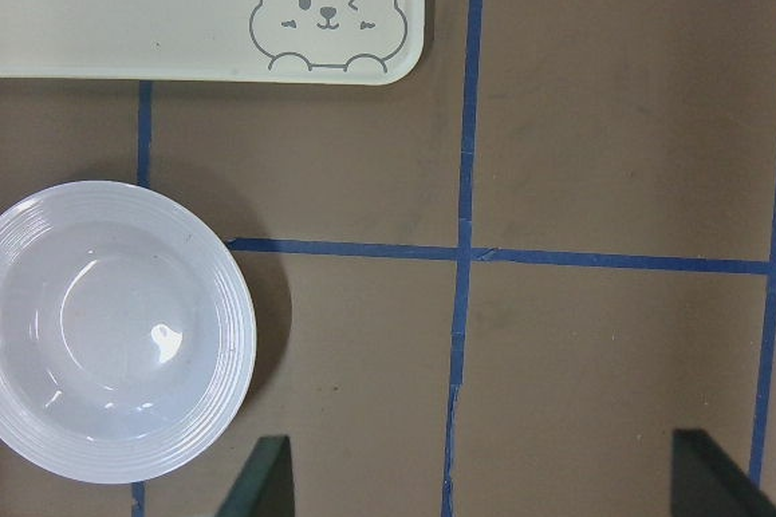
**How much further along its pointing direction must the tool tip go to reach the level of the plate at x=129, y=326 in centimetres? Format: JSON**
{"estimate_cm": 31.4}

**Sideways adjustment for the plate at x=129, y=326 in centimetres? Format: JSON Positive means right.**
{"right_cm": -24.6}

